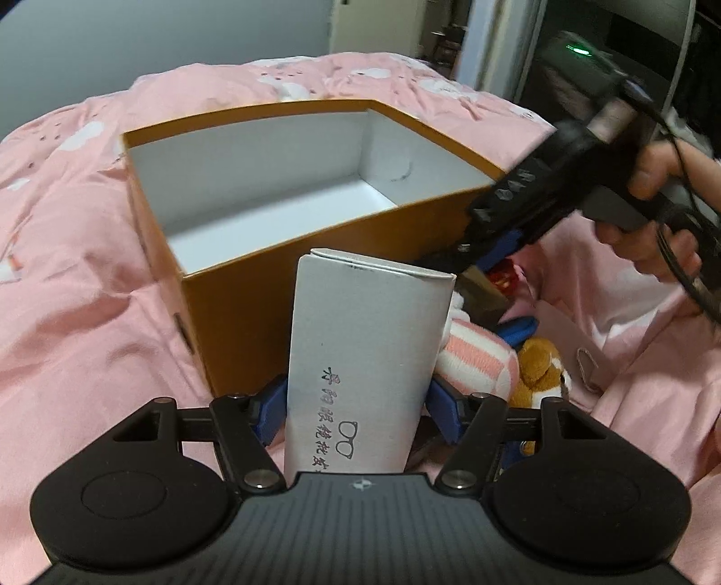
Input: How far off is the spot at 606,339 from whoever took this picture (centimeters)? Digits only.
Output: 27.5
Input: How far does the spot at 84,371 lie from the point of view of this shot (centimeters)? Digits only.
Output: 13.5
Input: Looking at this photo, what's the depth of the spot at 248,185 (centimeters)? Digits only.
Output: 34.2
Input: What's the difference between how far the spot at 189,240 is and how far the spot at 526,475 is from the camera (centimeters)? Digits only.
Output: 24.3
